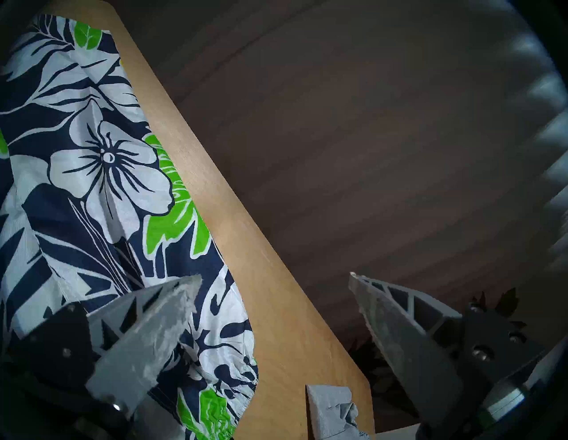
Question: How far does the spot at x=398, y=228 lie from the point of view of this shot?
Answer: 93.0 centimeters

Question: how far away is the spot at x=151, y=138 from the camera in this shot
Answer: 22.9 centimeters

Question: distance the spot at x=208, y=150 and the spot at x=222, y=273
Answer: 77.3 centimeters

